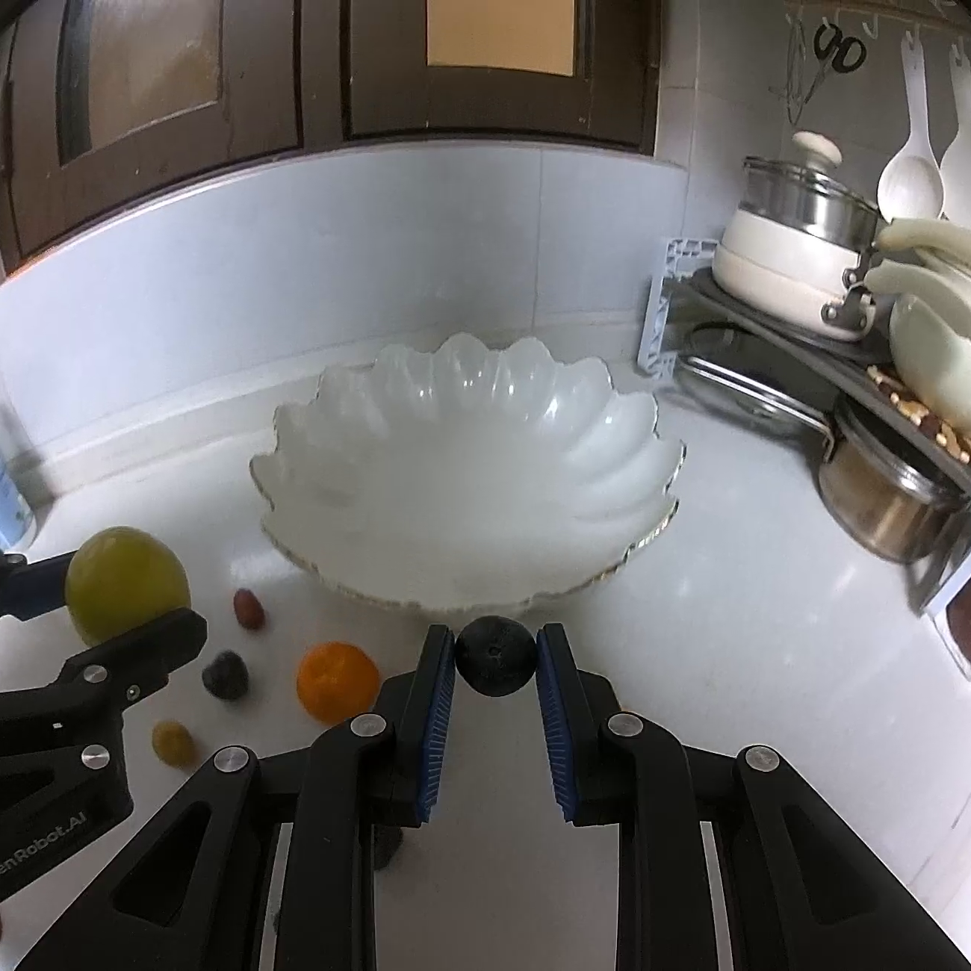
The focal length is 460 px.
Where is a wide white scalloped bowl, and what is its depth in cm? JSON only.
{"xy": [464, 476], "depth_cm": 35.3}
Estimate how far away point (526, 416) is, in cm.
38.3
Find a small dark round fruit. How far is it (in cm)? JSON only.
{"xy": [494, 648], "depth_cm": 11.7}
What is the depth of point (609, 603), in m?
0.281
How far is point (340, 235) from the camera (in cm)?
33.6
